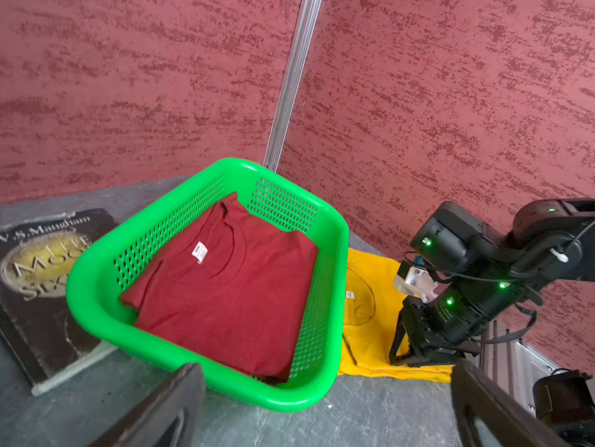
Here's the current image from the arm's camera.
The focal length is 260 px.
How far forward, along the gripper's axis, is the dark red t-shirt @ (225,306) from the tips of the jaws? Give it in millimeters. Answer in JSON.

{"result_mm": 203}

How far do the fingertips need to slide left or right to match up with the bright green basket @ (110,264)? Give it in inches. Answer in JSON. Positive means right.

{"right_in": -8.3}

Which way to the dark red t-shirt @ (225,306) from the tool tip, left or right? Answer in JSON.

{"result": "left"}

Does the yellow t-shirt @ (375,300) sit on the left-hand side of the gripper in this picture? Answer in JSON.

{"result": false}

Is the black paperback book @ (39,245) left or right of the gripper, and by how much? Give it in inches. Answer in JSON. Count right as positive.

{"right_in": -14.5}

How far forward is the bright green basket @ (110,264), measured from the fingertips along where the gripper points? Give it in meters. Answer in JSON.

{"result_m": 0.148}

